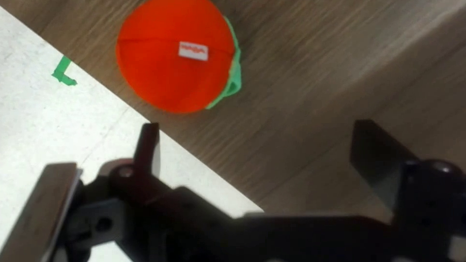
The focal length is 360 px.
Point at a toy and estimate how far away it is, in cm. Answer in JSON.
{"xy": [176, 53], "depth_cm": 13.5}
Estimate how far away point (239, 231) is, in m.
0.083
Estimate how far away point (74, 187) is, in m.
0.104
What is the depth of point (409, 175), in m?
0.115
